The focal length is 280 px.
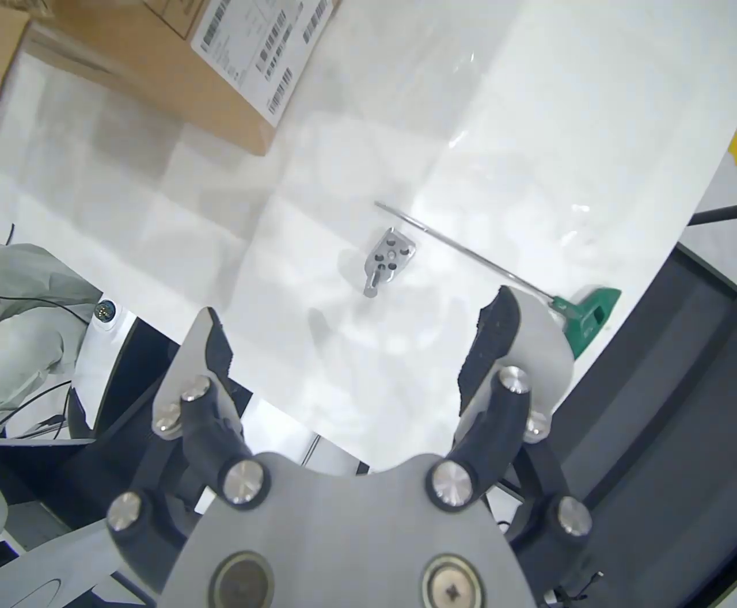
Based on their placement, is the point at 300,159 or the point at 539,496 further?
the point at 300,159

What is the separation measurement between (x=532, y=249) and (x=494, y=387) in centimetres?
16.5

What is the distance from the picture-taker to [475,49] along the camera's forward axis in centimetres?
18.8

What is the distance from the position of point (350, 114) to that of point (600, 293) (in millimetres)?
229

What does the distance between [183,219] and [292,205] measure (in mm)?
106

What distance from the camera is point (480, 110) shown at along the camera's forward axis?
19.3 centimetres

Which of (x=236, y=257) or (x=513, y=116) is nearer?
(x=513, y=116)

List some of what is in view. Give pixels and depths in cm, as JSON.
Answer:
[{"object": "green handle", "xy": [592, 311], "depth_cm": 18.3}, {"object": "small perforated metal plate", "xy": [388, 259], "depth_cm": 20.7}]

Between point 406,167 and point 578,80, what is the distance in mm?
138

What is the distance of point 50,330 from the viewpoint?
1.826 feet

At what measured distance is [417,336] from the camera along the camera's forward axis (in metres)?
0.225

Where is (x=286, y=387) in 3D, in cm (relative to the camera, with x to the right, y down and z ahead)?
(-6.5, 8.8, 25.4)

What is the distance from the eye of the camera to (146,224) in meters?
0.257

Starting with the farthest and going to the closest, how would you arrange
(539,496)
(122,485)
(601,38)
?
(122,485), (601,38), (539,496)

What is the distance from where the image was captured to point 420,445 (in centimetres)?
23.6

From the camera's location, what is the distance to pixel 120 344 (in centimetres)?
56.5

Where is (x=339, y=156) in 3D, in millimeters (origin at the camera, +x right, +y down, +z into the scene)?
(-14, -107, 217)

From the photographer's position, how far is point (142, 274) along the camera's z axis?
26.5 cm
